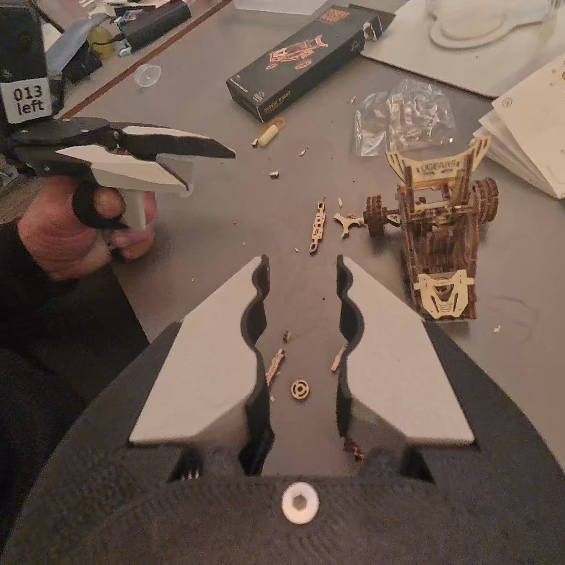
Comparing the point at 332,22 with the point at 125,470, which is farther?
the point at 332,22

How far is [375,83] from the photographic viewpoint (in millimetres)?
353

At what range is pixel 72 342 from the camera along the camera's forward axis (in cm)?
31.9

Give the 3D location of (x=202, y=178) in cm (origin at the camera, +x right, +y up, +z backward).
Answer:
(-9.2, 12.1, -37.6)

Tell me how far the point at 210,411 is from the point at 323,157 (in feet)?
1.007

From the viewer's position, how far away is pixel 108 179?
0.739 ft

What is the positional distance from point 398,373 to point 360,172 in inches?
10.29

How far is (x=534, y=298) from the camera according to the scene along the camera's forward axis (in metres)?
0.193

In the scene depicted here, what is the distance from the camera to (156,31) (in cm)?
61.4

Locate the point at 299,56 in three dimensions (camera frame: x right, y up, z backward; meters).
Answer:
(0.023, 0.273, -0.383)

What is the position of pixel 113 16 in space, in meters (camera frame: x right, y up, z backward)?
(-0.339, 0.541, -0.674)

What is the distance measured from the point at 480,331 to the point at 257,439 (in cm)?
16.6

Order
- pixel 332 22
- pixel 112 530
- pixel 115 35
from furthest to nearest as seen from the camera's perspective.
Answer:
pixel 115 35 > pixel 332 22 > pixel 112 530

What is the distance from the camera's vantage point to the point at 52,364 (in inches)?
12.29

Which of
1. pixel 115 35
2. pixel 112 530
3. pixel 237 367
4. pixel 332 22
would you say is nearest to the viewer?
pixel 112 530

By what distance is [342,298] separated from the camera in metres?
0.128

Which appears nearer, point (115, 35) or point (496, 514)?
point (496, 514)

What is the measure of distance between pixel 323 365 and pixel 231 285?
134 mm

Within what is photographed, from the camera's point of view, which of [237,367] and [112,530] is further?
[237,367]

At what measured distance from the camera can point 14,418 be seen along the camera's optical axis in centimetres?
24.2

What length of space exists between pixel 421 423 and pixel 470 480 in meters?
0.012

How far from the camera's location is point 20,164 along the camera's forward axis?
279mm

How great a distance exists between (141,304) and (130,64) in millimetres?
531
